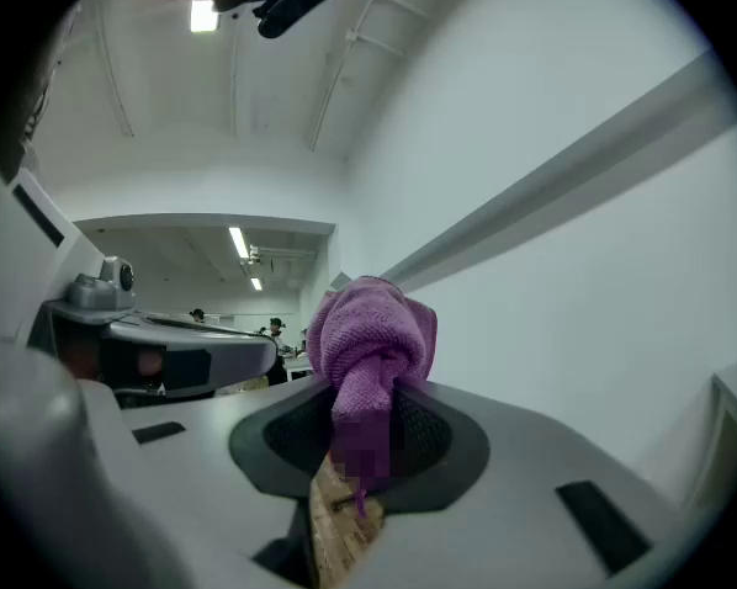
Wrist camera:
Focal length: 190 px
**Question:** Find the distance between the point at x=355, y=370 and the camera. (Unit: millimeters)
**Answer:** approx. 89 millimetres

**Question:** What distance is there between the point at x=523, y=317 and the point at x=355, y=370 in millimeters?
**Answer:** approx. 842 millimetres

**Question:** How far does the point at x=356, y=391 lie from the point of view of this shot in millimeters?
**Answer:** approx. 82 millimetres

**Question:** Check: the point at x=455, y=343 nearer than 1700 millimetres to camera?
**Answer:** yes

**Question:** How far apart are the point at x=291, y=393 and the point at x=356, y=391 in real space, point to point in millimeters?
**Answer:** approx. 30 millimetres

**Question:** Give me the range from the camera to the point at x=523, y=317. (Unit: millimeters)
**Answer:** approx. 630 millimetres

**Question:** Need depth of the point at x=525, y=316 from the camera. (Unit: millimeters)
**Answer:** approx. 619 millimetres

